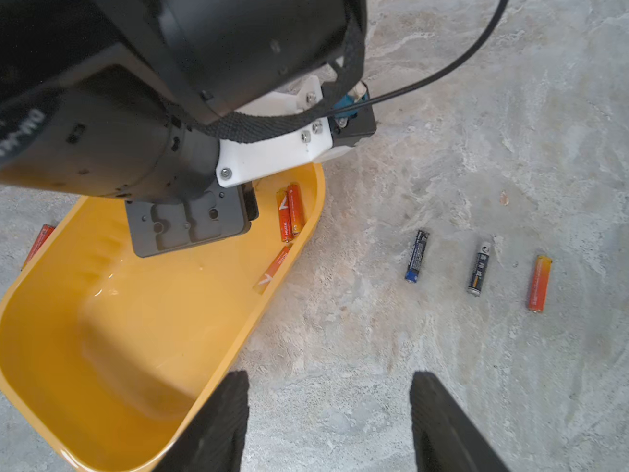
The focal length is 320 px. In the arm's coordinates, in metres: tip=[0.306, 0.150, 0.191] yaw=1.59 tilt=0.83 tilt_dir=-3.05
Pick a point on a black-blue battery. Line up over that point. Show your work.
Black-blue battery: pixel (411, 276)
Spot straight below the gripper: (349, 351)
Gap right in the picture ≈ 0.053 m
Gap up in the picture ≈ 0.054 m
Picture right, in the arm's axes = (cos(yaw), sin(yaw)) = (cos(1.59), sin(1.59)) = (-0.019, 1.000)
Picture up, in the arm's axes = (-sin(yaw), cos(yaw)) = (-1.000, -0.019)
Move = gap right · picture right + gap up · picture up = 0.053 · (-0.019, 1.000) + 0.054 · (-1.000, -0.019) = (-0.055, 0.052) m
Target = tip + move = (0.306, 0.150) + (-0.055, 0.052) = (0.251, 0.202) m
Length of the move = √((-0.055)² + 0.052²) = 0.076 m
Lined up to begin with (within 0.02 m)? 0.076 ≥ 0.02, so no
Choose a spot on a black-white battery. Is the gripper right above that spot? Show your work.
Black-white battery: pixel (478, 274)
Spot straight below the gripper: (349, 351)
Gap right in the picture ≈ 0.108 m
Gap up in the picture ≈ 0.055 m
Picture right, in the arm's axes = (cos(yaw), sin(yaw)) = (cos(1.59), sin(1.59)) = (-0.019, 1.000)
Picture up, in the arm's axes = (-sin(yaw), cos(yaw)) = (-1.000, -0.019)
Move = gap right · picture right + gap up · picture up = 0.108 · (-0.019, 1.000) + 0.055 · (-1.000, -0.019) = (-0.057, 0.107) m
Target = tip + move = (0.306, 0.150) + (-0.057, 0.107) = (0.249, 0.257) m
Length of the move = √((-0.057)² + 0.107²) = 0.121 m
Lined up (within 0.02 m)? 0.121 ≥ 0.02, so no
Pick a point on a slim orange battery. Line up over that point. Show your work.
Slim orange battery: pixel (283, 194)
Spot straight below the gripper: (349, 351)
Gap right in the picture ≈ -0.061 m
Gap up in the picture ≈ 0.128 m
Picture right, in the arm's axes = (cos(yaw), sin(yaw)) = (cos(1.59), sin(1.59)) = (-0.019, 1.000)
Picture up, in the arm's axes = (-sin(yaw), cos(yaw)) = (-1.000, -0.019)
Move = gap right · picture right + gap up · picture up = -0.061 · (-0.019, 1.000) + 0.128 · (-1.000, -0.019) = (-0.127, -0.063) m
Target = tip + move = (0.306, 0.150) + (-0.127, -0.063) = (0.179, 0.087) m
Length of the move = √((-0.127)² + (-0.063)²) = 0.142 m
Lined up to begin with (within 0.02 m)? 0.142 ≥ 0.02, so no
